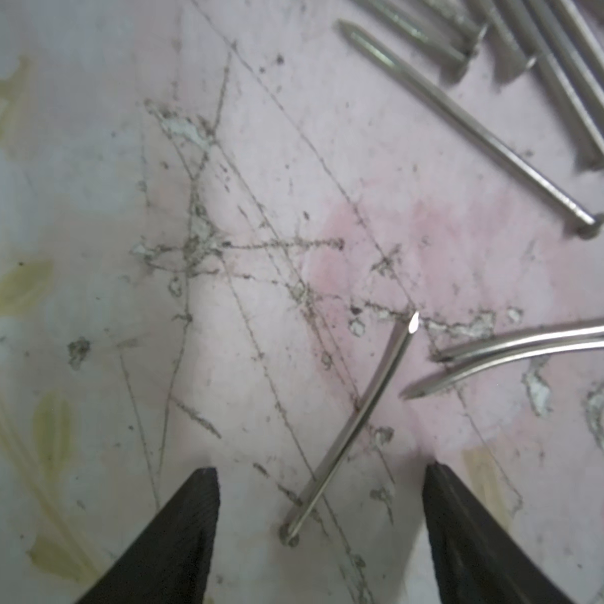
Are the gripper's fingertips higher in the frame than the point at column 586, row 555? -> yes
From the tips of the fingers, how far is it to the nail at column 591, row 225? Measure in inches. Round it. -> 4
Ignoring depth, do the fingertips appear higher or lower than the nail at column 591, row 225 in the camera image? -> lower
